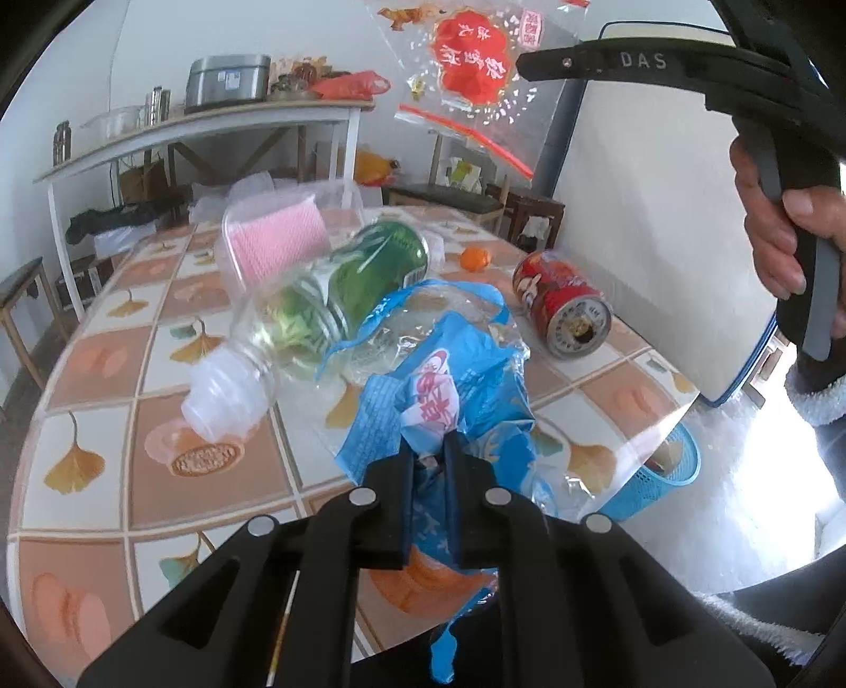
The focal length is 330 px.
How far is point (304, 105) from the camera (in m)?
0.630
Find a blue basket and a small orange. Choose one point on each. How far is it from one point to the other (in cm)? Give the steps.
Blue basket: at (659, 481), depth ≈ 48.7 cm
Small orange: at (475, 260), depth ≈ 37.0 cm
Gap in the image plane ≈ 54.7 cm
Depth gap = 48.7 - 37.0 = 11.7 cm
Total distance = √(gap in the image plane² + depth gap²) = √(54.7² + 11.7²) = 55.9 cm
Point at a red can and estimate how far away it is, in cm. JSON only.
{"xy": [563, 302], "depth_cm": 21.5}
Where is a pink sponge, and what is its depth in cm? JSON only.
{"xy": [275, 244], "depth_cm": 19.4}
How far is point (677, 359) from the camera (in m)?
1.125
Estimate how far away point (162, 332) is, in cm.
20.7
